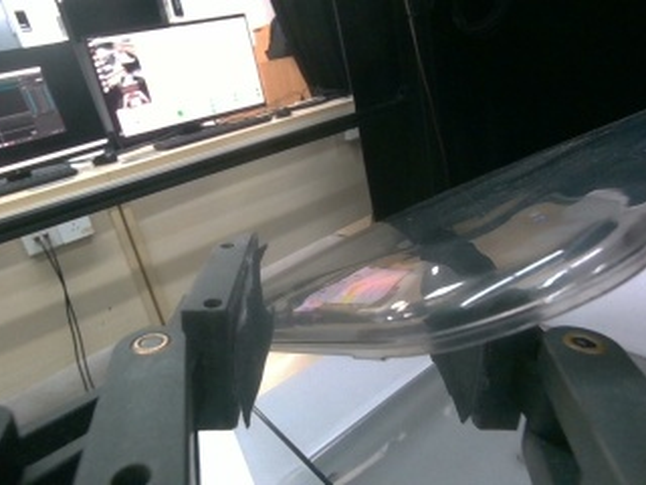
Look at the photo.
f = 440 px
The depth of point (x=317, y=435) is 25.8 centimeters.
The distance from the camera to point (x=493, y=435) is 23.7 centimeters.
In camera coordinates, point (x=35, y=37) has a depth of 330.9 centimeters.
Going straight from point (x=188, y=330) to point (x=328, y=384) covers 23.9 centimeters.
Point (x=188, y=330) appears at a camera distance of 7.3 centimeters.
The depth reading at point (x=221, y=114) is 168.8 centimeters.
